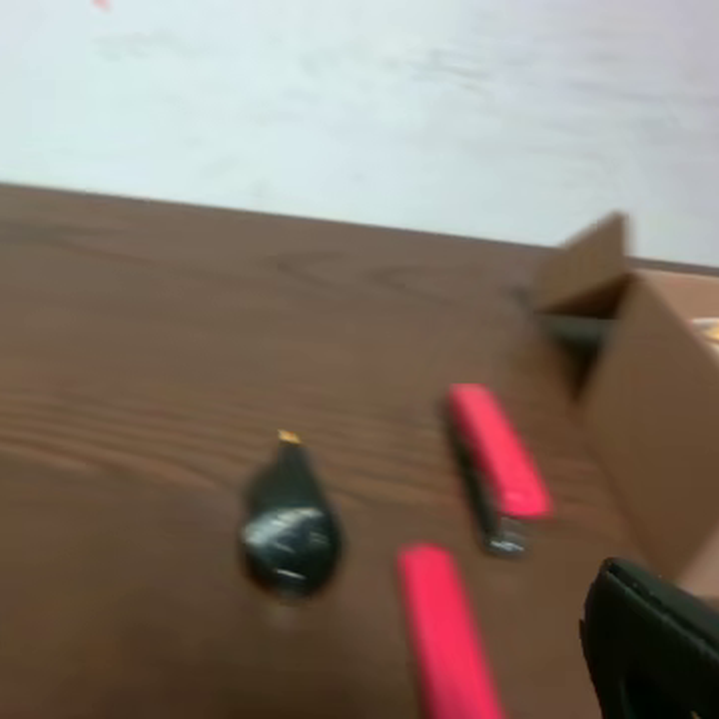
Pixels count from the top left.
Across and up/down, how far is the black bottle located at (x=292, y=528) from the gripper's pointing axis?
0.2 inches right, then 4.6 inches down
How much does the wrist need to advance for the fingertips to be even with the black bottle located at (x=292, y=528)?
5.9 inches
